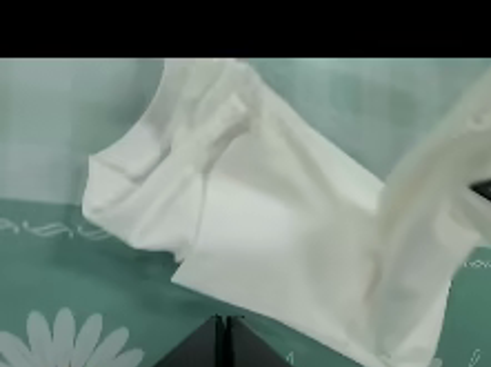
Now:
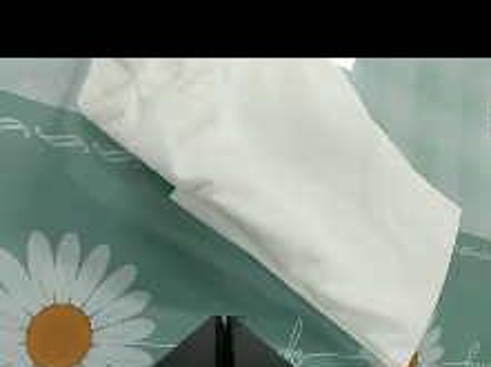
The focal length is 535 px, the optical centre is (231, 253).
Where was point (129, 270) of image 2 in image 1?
[122, 332]
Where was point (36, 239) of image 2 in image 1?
[35, 318]
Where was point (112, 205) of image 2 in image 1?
[100, 278]
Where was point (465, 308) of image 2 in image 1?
[463, 317]
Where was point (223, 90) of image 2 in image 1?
[194, 155]
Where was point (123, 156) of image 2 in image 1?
[106, 233]
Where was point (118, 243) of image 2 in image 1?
[109, 310]
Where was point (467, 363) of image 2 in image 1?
out of view
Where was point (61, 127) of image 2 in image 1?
[47, 217]
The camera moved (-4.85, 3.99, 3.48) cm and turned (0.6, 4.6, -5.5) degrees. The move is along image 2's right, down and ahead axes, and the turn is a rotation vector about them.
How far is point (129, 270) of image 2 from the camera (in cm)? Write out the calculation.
In image 1: (122, 332)
Lens distortion: small
With the camera's turn undone = (122, 332) rotated by (-0.6, -4.6, 5.5) degrees = (69, 326)
Disparity in x = 69 - 129 = -60 px
Pixels from centre = 69 - 231 = -162 px
Depth = (focal length × move right - pixels from centre × move ahead) / disparity = (535 × (-4.85) - (-162) × 3.48) / (-60) = (-2594.75 - (-563.76)) / (-60) = -2030.99 / (-60) = 33.8 cm
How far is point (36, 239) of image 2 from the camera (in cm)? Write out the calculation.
In image 1: (35, 318)
Lens distortion: small
With the camera's turn undone = (35, 318) rotated by (-0.6, -4.6, 5.5) degrees = (-21, 304)
Disparity in y = 304 - 239 = 65 px
Pixels from centre = 304 - 253 = 51 px
Depth = (focal length × move down - pixels from centre × move ahead) / disparity = (535 × 3.99 - 51 × 3.48) / 65 = (2134.65 - 177.48) / 65 = 1957.17 / 65 = 30.1 cm
